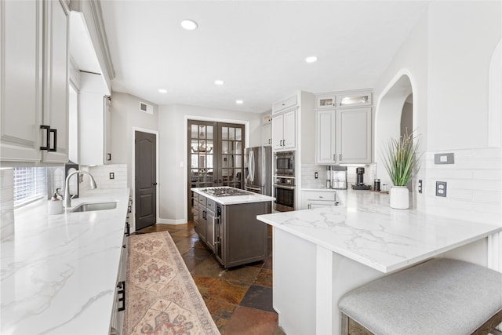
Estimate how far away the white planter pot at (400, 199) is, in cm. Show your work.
Opposite edges: (399, 186), (399, 209)
Actual size ≈ 19.2 cm
Apparent size = 209 - 186 = 23 px
Focal length ≈ 230 px
Distance = focal length × actual size / apparent size = 230 × 19.2 / 23 = 192.0 cm
